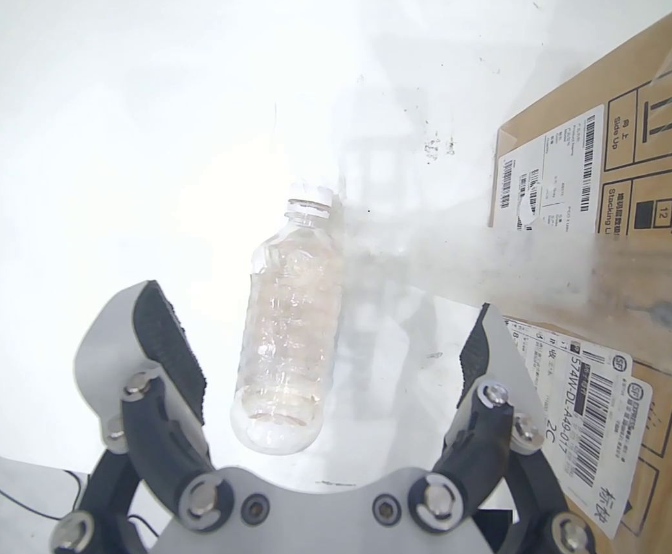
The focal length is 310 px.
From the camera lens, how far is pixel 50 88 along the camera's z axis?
220 millimetres

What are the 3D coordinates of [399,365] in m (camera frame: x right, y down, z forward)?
(0.053, 0.074, 0.258)

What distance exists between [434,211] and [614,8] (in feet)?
0.736

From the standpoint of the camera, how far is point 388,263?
24.8 cm

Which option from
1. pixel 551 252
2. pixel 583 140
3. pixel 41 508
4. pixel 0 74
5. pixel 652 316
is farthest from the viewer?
pixel 41 508

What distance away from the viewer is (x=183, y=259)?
9.45 inches

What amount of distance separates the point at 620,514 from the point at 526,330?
0.101 metres

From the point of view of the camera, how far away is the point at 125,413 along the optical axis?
2.70 inches

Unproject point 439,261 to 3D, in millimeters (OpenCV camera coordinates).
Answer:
(83, -13, 250)

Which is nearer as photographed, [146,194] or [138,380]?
[138,380]

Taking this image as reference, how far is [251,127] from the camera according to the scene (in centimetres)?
23.2

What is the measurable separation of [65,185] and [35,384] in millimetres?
174

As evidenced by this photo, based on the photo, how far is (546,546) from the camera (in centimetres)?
6.1

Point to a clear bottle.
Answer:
[287,330]

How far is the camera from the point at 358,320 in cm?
25.2

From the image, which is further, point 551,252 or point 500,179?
point 500,179

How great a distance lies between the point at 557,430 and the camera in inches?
6.39

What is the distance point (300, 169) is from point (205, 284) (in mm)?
117
